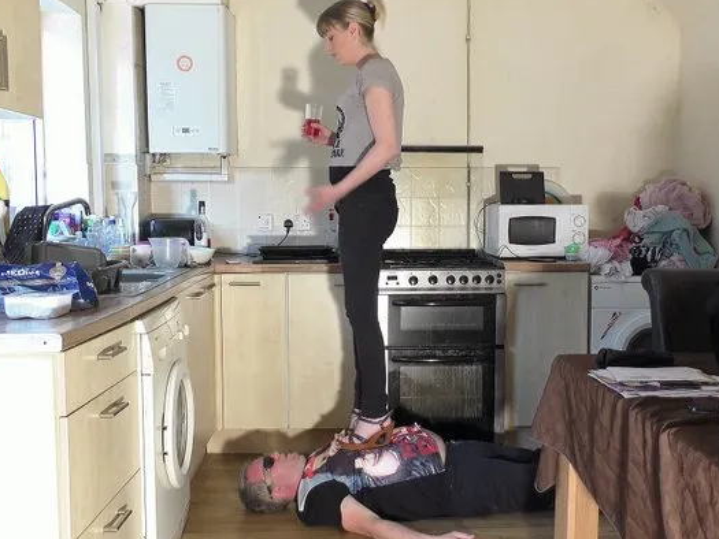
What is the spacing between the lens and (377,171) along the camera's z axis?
285cm

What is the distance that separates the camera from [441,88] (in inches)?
167

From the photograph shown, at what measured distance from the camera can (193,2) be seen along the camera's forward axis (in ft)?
12.5

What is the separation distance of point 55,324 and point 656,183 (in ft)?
11.0

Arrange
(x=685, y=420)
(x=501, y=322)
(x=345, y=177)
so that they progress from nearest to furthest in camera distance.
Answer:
(x=685, y=420), (x=345, y=177), (x=501, y=322)

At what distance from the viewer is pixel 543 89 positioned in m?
4.30

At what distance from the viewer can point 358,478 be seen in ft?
9.26

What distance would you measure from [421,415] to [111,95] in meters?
2.09

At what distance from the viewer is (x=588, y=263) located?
3.68 m

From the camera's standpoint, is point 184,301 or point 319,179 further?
point 319,179

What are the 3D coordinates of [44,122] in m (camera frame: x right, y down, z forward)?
(-1.43, -0.67, 3.67)

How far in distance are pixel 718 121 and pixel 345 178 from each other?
2.14 meters

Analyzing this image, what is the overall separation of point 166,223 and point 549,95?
2.15 meters

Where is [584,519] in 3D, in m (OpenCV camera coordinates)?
(0.56, 0.62, 1.96)

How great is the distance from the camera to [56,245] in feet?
7.71

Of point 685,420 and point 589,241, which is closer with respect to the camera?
point 685,420

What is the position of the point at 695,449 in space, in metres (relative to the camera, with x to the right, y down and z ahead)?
(0.53, 0.29, 1.25)

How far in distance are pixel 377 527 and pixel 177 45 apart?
2444 mm

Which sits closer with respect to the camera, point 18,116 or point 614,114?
point 18,116

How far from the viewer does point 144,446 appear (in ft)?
7.33

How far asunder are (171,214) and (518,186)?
71.2 inches

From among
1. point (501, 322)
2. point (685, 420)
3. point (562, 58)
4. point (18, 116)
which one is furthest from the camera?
point (562, 58)

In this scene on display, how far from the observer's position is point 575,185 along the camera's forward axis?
4.35m
